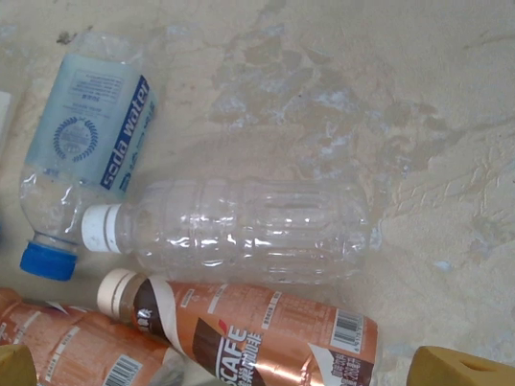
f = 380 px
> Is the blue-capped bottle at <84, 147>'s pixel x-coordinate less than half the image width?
yes
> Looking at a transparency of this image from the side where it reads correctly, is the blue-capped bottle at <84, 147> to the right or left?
left
